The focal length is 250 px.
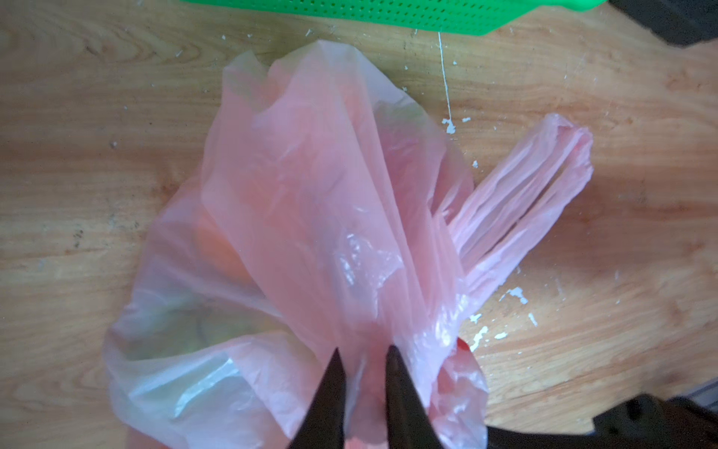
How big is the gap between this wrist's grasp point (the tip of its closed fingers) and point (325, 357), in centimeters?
1.5

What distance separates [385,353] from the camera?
3.44 inches

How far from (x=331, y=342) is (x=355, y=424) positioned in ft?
0.081

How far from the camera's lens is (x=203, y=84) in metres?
0.187

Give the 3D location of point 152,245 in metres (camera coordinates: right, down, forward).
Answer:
(-0.150, 0.019, 0.176)

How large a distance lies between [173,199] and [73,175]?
0.191 feet

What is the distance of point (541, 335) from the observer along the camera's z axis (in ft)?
0.954

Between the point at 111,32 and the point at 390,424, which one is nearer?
the point at 390,424

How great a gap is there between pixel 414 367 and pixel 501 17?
266 mm

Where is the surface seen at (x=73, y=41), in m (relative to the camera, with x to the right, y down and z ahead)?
(-0.191, -0.106, 0.165)

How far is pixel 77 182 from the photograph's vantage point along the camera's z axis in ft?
0.547

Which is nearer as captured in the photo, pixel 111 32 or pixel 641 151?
pixel 111 32

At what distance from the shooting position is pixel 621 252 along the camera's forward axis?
33.0cm

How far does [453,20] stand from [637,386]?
1.624 ft

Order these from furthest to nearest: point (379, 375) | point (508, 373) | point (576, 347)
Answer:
point (576, 347), point (508, 373), point (379, 375)

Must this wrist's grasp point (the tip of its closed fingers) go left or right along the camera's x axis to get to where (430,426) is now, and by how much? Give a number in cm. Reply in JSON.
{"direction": "right", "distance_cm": 1.7}

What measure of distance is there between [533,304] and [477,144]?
18.1cm

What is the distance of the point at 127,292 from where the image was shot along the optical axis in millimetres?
175

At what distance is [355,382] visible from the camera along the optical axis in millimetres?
83

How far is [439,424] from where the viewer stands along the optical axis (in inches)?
3.90

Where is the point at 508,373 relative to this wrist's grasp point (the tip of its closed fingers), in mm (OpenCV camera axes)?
(158, 112, 183)

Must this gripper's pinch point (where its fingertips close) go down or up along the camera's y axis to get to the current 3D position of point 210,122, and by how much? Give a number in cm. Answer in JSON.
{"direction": "up", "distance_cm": 11.7}

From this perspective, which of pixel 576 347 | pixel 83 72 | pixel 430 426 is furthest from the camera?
pixel 576 347

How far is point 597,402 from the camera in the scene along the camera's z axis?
320mm

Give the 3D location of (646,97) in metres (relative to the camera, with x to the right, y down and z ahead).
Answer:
(0.383, -0.151, 0.341)

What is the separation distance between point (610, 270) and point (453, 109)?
291mm

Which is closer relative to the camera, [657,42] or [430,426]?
[430,426]
